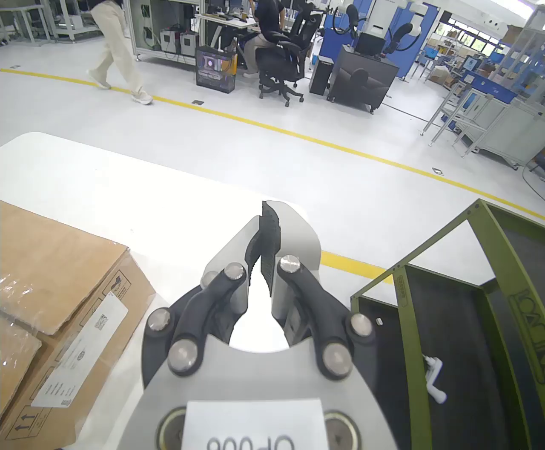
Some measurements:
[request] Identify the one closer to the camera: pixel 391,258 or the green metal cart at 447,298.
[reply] I'd say the green metal cart at 447,298.
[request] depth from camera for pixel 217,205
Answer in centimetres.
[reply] The depth is 55.3 cm.
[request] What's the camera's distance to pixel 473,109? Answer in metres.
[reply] It's 2.877 m away.
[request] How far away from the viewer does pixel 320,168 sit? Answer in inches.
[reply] Roughly 73.2 in from the viewpoint.
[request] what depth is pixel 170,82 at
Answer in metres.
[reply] Approximately 2.546 m.
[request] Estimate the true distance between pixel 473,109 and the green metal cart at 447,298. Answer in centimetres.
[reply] About 400.0 cm.
